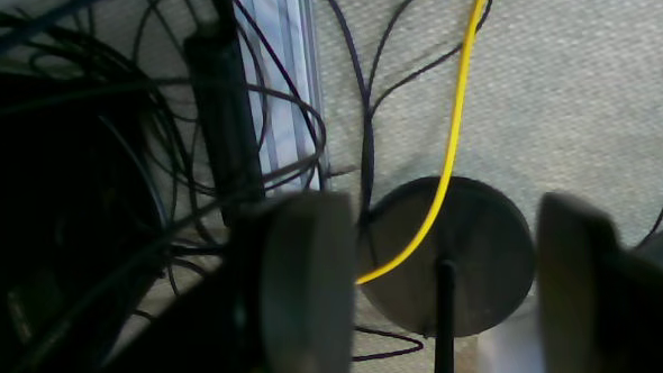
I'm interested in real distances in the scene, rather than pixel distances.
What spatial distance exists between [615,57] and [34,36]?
1.911 feet

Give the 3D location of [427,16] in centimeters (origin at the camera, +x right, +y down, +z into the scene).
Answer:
(9.7, -16.6, 62.6)

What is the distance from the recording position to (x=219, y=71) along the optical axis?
668 mm

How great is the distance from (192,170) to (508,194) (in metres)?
0.367

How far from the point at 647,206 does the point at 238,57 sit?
18.81 inches

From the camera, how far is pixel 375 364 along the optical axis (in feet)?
2.843

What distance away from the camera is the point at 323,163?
2.350 feet

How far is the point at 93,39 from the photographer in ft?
2.331

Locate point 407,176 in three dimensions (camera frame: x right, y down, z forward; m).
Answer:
(0.088, -0.010, 0.709)

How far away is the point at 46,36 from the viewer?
0.715 metres

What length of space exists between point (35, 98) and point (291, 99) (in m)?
0.235

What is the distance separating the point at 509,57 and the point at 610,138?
0.145 m

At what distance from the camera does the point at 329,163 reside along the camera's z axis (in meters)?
0.716

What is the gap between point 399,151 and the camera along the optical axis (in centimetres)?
69.6

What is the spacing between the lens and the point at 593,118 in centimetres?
64.0

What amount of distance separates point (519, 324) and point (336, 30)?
0.427 metres

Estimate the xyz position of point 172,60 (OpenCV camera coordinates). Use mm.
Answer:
(-160, -128, 705)

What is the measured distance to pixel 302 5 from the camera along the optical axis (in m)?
0.637
